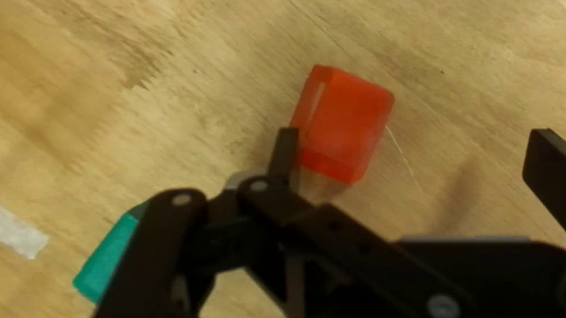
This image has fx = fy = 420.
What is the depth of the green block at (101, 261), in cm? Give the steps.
Real size ≈ 3.4 cm
Opposite edges: (84, 295), (128, 211)
Size in the image = √((128 - 84)² + (295 - 211)²) = 95 px
Distance from the camera = focal length × real size / size in the image = 420 × 3.4 / 95 = 15.0 cm
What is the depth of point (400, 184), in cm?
19.4
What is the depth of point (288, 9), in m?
0.191
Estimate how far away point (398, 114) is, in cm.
19.4
